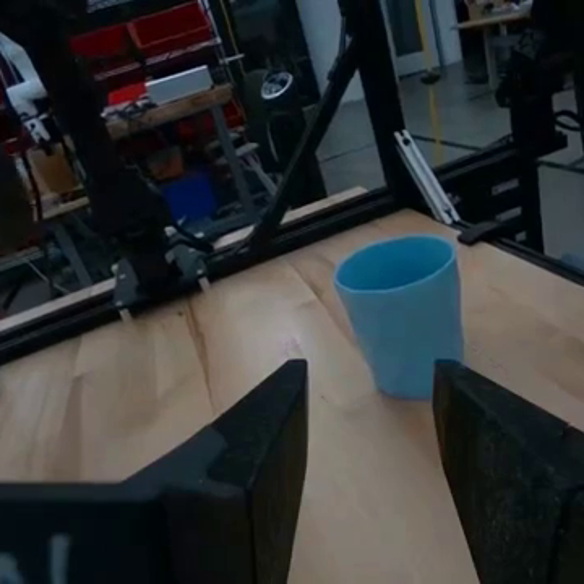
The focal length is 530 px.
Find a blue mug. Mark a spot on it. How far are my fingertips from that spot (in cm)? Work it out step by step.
Where the fingertips would meet: at (379, 388), depth ≈ 11.0 cm
Blue mug: at (401, 313), depth ≈ 34.6 cm
Forward = object depth - fingertip depth = 34.6 - 11.0 = 23.6 cm
Right of the fingertips ≈ 3.6 cm
Down from the fingertips ≈ -0.8 cm
Straight-line distance = √(forward² + right² + down²) = √(23.6² + 3.6² + (-0.8)²) = 23.9 cm
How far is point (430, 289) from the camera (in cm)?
34.2
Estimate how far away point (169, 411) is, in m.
0.464
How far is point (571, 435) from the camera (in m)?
0.072
